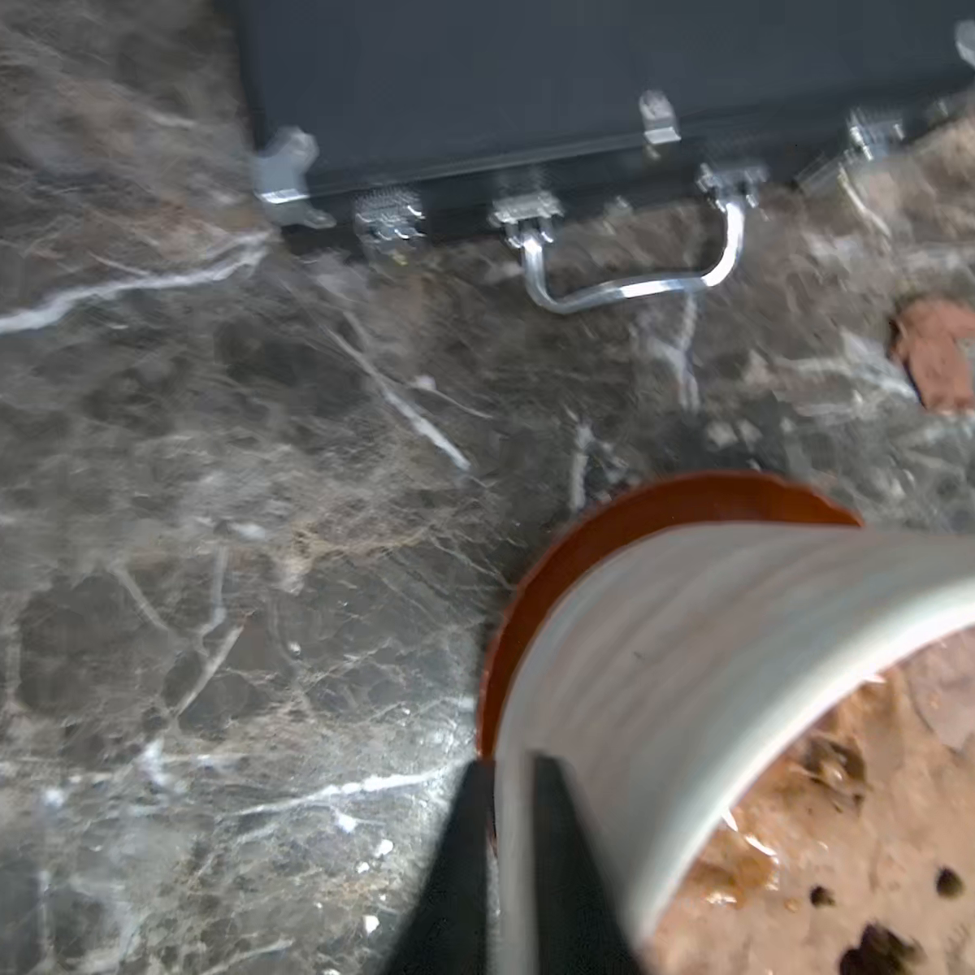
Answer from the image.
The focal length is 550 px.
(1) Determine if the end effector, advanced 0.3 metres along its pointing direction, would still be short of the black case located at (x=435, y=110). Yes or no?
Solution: No.
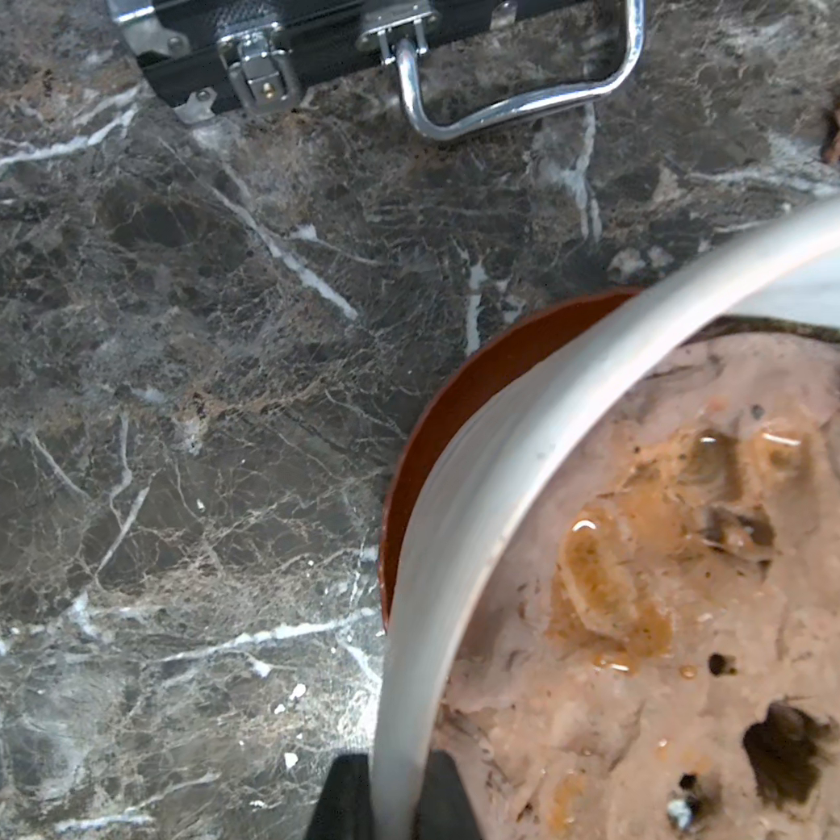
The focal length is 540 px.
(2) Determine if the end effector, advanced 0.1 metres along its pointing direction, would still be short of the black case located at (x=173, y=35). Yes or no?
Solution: Yes.
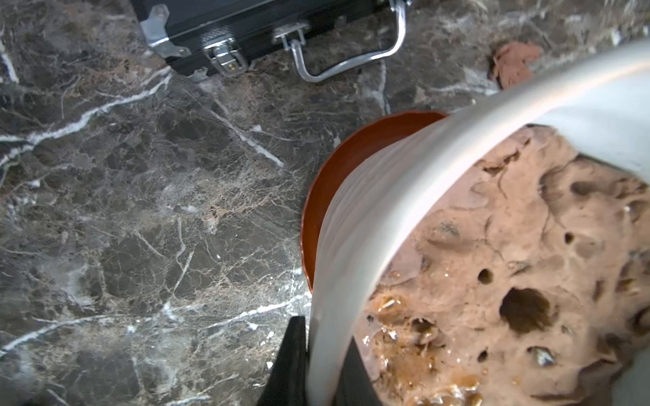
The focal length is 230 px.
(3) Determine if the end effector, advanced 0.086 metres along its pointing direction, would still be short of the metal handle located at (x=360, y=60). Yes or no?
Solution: Yes.
